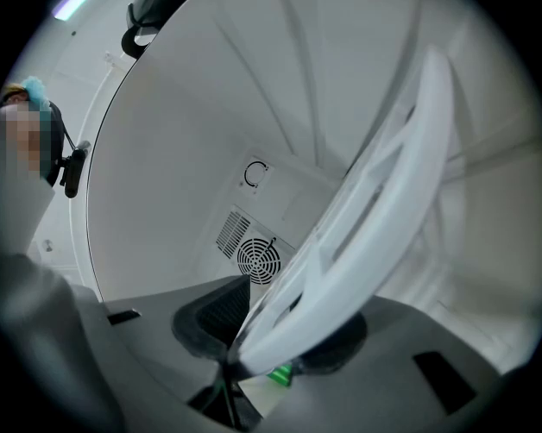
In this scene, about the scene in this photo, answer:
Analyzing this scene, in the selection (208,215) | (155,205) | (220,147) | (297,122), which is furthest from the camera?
(208,215)

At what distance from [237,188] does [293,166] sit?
4.13 inches

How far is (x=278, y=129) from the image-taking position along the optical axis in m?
0.122

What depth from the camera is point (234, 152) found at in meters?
0.203

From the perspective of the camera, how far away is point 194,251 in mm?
262

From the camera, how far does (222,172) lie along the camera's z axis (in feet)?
0.689

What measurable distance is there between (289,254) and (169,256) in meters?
0.223

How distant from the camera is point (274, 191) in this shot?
20.6 cm

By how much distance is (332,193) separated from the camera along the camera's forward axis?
17.4cm

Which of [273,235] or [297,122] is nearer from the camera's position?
[297,122]

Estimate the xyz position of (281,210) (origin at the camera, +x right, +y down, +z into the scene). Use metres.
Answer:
(0.017, -0.010, 0.202)

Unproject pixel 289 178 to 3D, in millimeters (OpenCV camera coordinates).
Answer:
(29, -58, 197)

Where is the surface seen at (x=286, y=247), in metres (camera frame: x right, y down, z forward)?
(0.023, 0.047, 0.197)

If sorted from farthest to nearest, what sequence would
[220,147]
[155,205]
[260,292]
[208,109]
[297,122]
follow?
[260,292] → [220,147] → [155,205] → [208,109] → [297,122]

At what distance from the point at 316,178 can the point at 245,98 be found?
13.7 cm

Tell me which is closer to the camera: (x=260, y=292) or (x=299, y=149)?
(x=299, y=149)

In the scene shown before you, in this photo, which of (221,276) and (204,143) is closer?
(204,143)

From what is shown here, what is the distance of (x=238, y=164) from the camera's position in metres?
0.223

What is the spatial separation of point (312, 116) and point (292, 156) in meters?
0.101

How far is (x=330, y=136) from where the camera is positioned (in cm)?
8.5

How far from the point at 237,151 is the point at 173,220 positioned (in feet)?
0.514

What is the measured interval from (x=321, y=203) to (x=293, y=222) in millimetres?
49

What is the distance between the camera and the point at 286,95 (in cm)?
6.7
